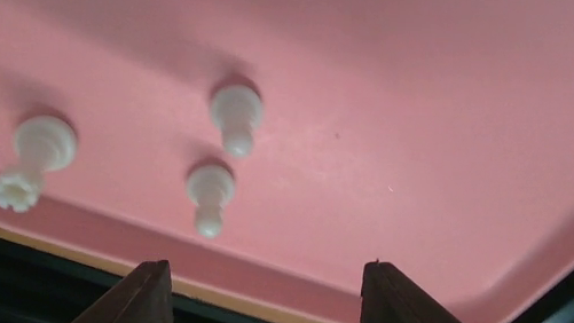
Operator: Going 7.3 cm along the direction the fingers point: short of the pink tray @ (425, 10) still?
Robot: no
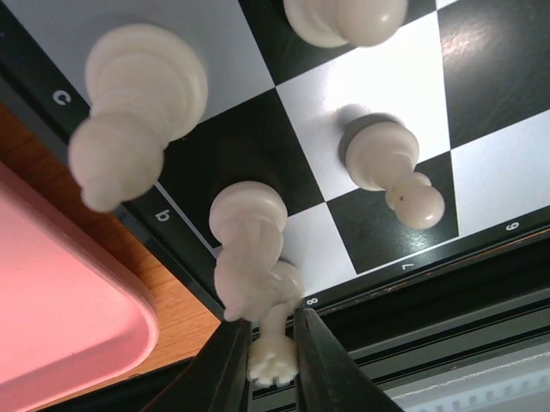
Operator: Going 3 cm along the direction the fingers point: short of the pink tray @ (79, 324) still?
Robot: no
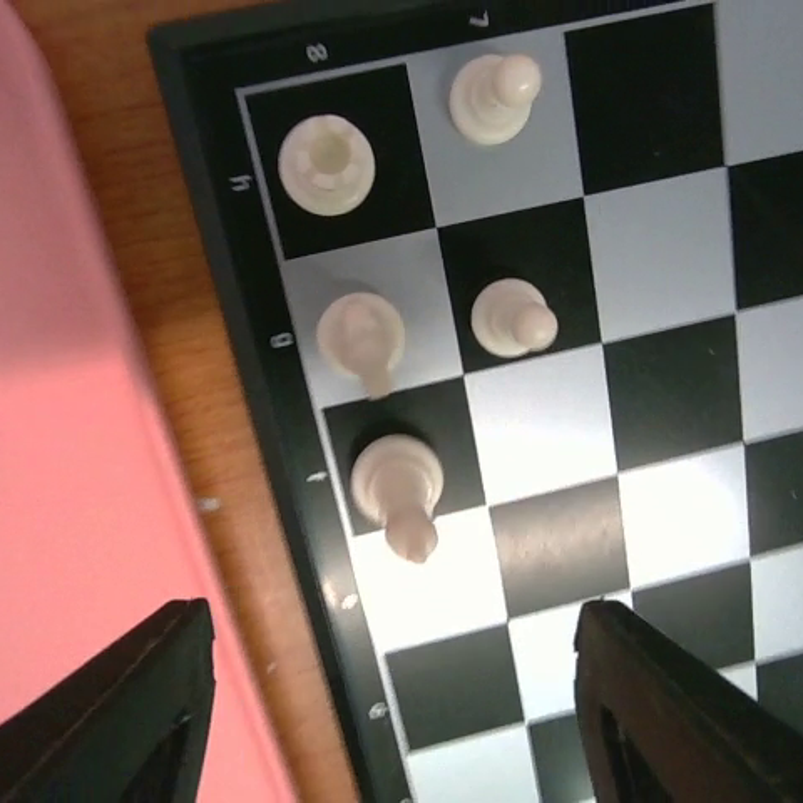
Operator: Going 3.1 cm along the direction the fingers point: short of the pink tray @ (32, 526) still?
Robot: yes
